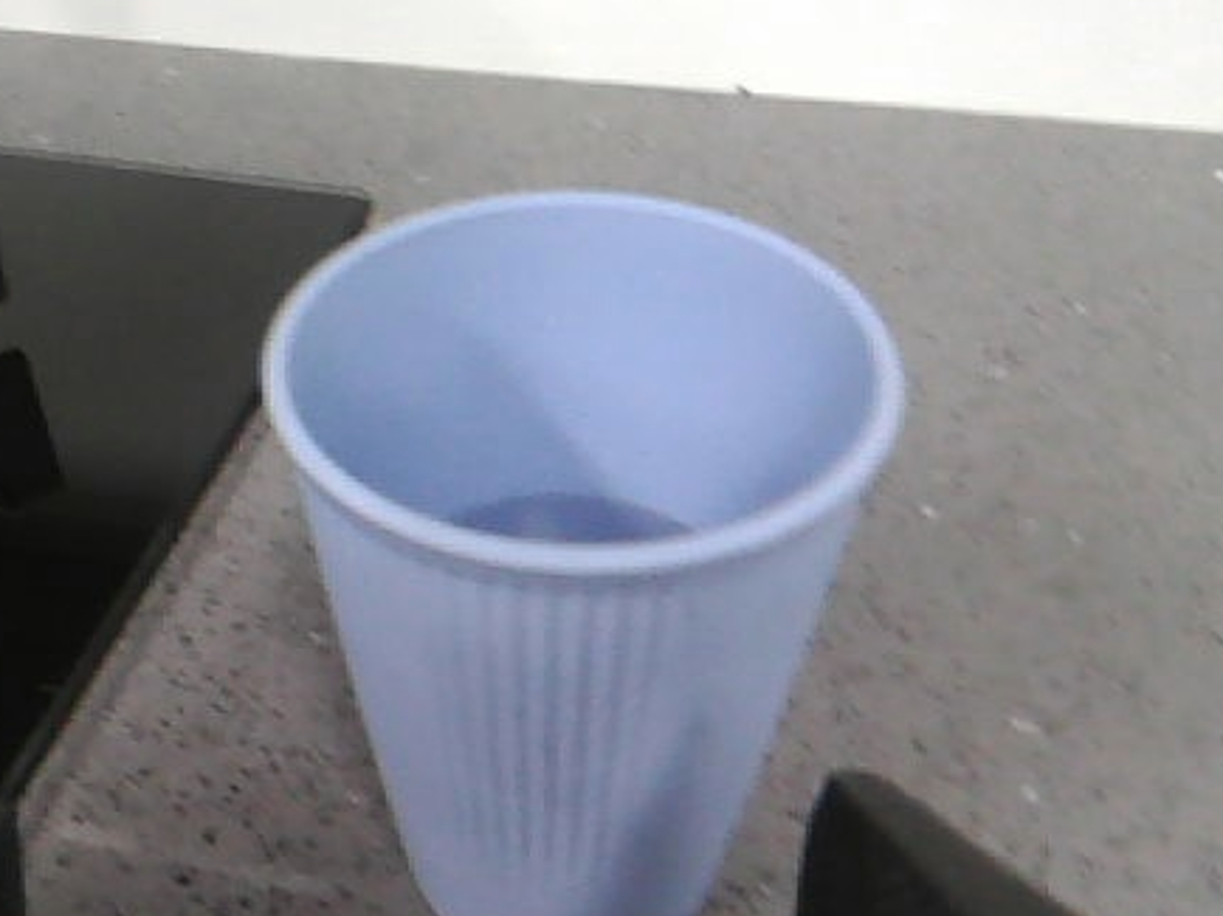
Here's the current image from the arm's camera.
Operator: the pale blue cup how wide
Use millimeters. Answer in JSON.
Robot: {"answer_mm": 75}
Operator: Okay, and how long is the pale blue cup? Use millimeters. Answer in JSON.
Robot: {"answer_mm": 107}
